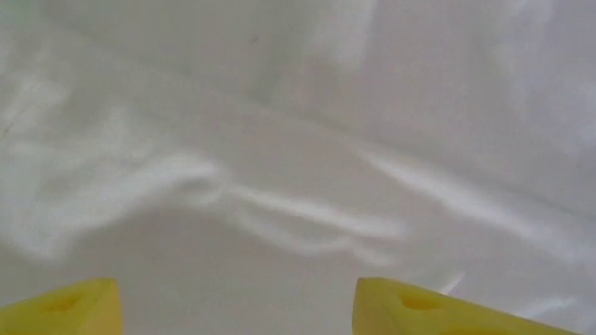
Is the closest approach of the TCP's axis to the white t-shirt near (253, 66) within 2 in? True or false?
true
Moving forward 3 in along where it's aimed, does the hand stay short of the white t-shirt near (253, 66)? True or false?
false
